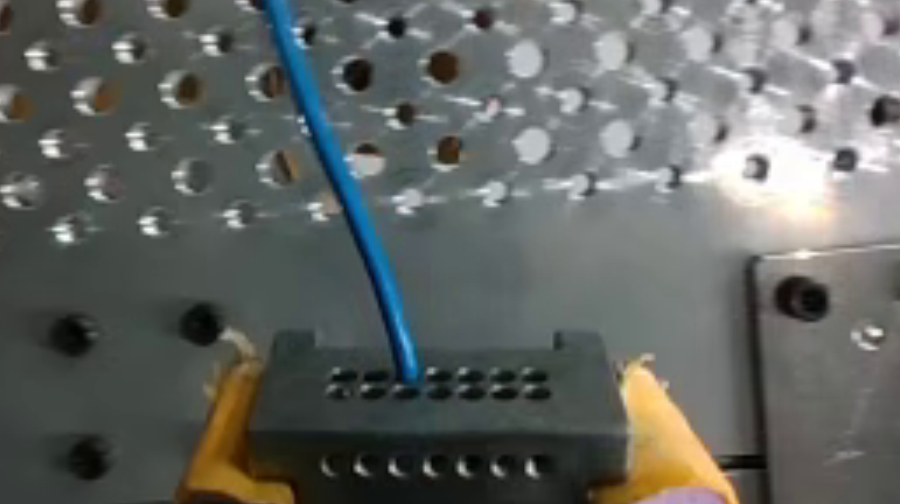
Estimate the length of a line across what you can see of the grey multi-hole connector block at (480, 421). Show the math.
Physical size: about 4.0 cm
Opposite edges: (250, 421), (625, 421)
Size in the image = 625 - 250 = 375 px
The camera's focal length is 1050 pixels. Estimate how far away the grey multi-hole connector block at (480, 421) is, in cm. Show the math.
Depth = focal length * physical size / size in the image = 1050 * 4.0 / 375 = 11.2 cm
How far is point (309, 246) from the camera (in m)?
0.247
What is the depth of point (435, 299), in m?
0.248
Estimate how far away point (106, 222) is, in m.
0.247
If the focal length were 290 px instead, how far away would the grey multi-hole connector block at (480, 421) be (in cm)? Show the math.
Depth = focal length * physical size / size in the image = 290 * 4.0 / 375 = 3.1 cm
